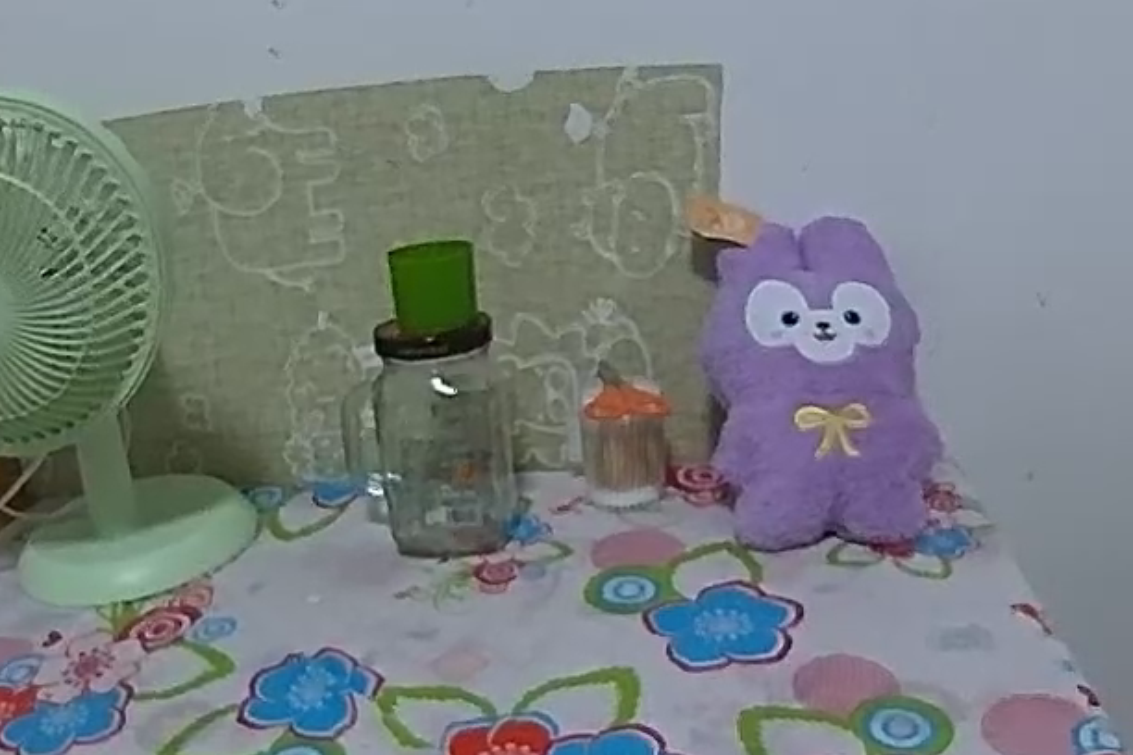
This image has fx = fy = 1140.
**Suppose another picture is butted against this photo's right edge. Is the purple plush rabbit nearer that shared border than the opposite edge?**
yes

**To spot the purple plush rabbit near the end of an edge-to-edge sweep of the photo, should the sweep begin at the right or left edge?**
left

